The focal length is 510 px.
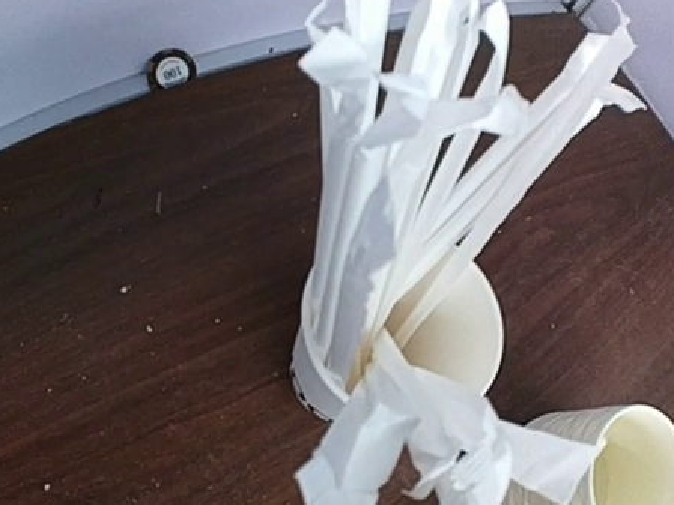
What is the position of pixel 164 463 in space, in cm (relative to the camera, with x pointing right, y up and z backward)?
(-9.7, -11.3, -25.1)

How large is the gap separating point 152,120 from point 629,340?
410 millimetres

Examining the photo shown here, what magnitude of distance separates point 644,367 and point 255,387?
1.039 ft

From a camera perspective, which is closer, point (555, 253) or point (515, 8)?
point (555, 253)

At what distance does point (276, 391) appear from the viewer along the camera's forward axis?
0.284 meters

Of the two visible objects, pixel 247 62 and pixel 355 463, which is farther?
pixel 247 62

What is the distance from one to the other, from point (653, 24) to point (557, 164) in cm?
32.3

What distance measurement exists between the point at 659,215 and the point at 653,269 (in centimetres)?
7.4

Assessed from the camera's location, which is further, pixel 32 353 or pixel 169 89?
pixel 169 89

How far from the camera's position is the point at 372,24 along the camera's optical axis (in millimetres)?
132

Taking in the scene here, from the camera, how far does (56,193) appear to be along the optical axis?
0.979 feet

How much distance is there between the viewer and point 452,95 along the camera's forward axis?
5.93 inches

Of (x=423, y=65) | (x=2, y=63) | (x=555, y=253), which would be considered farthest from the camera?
(x=555, y=253)

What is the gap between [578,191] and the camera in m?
0.421

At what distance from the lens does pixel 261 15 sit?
393 millimetres

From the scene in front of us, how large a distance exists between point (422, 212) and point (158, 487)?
0.199m

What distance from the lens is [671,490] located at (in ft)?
0.783

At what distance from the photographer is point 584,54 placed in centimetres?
14.3

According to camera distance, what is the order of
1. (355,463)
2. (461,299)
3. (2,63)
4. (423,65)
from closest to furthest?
(355,463) → (423,65) → (461,299) → (2,63)

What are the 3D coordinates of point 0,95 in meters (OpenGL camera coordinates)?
(-0.240, 0.116, -0.298)

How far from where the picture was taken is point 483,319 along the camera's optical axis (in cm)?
21.6

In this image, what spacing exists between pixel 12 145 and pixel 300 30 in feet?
0.852

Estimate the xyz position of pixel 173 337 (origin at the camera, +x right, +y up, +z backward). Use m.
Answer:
(-0.095, -0.047, -0.282)
